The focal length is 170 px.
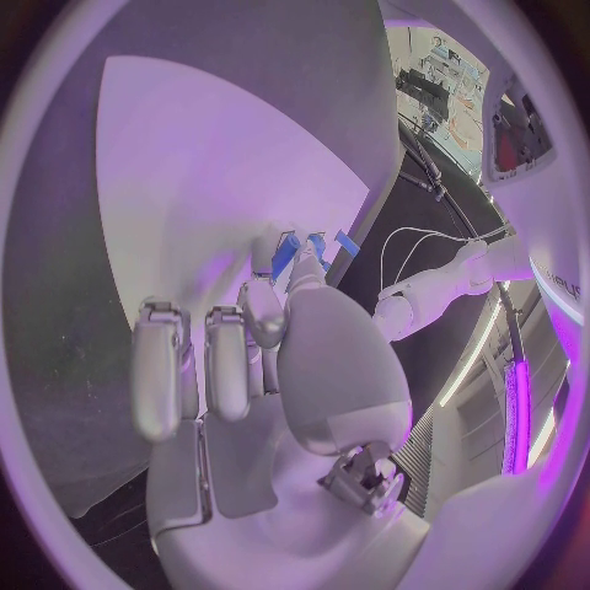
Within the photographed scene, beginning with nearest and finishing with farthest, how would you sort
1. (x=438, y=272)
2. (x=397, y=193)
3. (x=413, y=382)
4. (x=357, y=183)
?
1. (x=357, y=183)
2. (x=438, y=272)
3. (x=397, y=193)
4. (x=413, y=382)

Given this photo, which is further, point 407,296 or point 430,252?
point 430,252

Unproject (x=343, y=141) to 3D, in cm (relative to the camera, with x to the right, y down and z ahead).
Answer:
(5.6, -12.7, 14.0)

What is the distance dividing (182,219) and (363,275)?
807 millimetres

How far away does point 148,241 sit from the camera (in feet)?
0.203

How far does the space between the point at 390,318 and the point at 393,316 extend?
0.010m

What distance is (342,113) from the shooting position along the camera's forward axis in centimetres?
11.3

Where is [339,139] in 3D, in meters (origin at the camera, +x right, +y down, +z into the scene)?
(0.050, -0.123, 0.133)

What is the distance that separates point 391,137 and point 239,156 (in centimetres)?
34.8

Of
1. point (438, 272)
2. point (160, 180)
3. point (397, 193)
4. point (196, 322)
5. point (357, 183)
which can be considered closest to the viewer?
point (160, 180)

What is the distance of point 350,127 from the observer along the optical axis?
0.133 m

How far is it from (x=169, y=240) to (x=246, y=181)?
0.052m

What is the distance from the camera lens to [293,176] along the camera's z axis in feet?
0.387

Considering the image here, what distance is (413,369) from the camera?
841 mm

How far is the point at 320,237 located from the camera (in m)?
0.170

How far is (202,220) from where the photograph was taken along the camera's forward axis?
0.268 feet

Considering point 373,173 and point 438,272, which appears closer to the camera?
point 373,173

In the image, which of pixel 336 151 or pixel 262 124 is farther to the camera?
pixel 336 151

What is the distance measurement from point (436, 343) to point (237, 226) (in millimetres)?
1192

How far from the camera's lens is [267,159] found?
3.58 inches

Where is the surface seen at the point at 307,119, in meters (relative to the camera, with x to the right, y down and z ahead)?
(0.013, -0.100, 0.093)

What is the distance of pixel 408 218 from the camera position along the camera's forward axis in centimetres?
57.8

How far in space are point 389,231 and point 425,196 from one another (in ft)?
0.710
